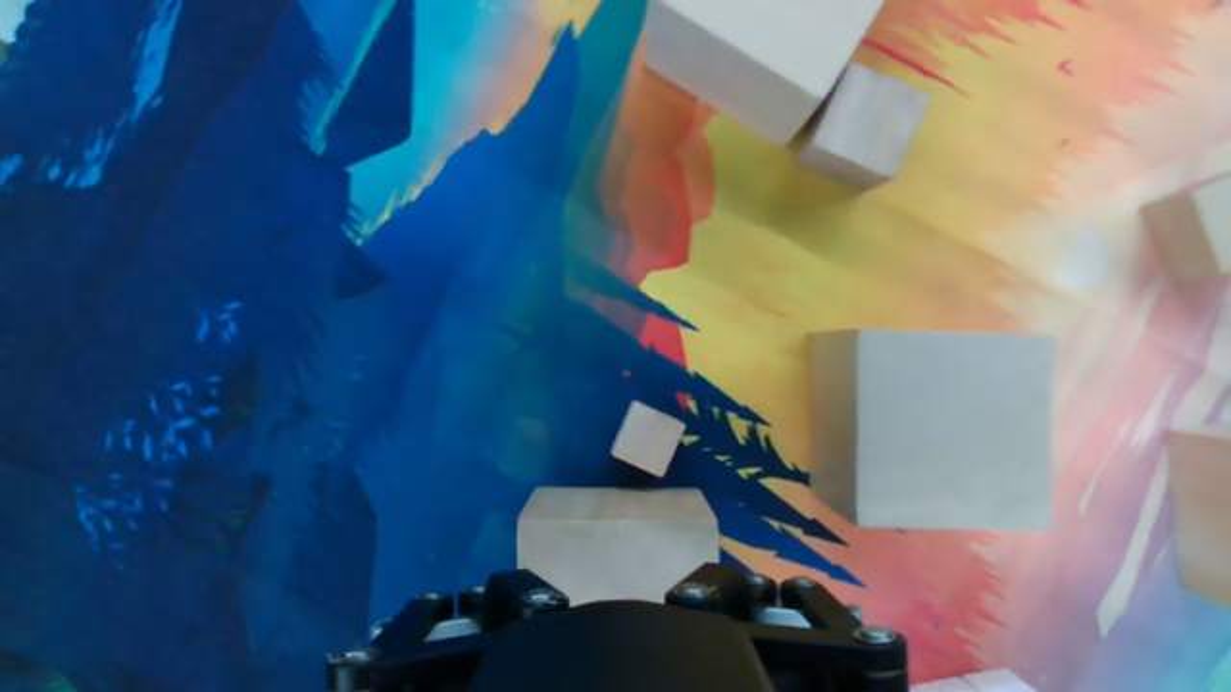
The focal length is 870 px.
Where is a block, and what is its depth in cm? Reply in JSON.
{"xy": [929, 396], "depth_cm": 26.0}
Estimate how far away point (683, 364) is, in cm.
31.9
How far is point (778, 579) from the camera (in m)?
0.316
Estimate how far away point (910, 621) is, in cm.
32.2
